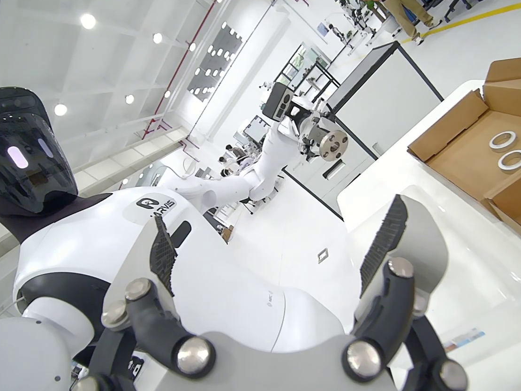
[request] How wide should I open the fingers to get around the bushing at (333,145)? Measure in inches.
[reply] 2
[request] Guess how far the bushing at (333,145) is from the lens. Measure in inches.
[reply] 15
